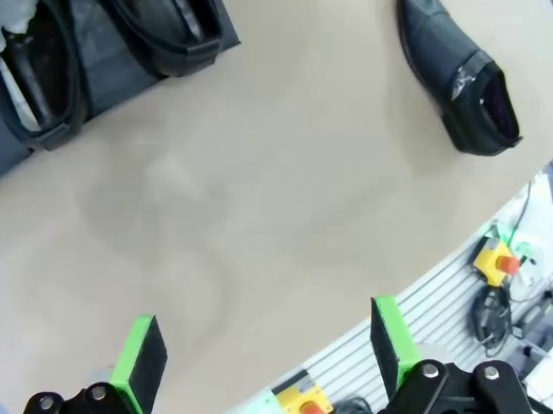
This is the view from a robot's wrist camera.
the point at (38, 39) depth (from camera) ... 243 mm.
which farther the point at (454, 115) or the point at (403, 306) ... The point at (403, 306).
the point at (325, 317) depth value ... 488 mm.
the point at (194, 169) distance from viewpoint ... 408 mm.
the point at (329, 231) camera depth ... 472 mm.
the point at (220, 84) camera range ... 405 mm.
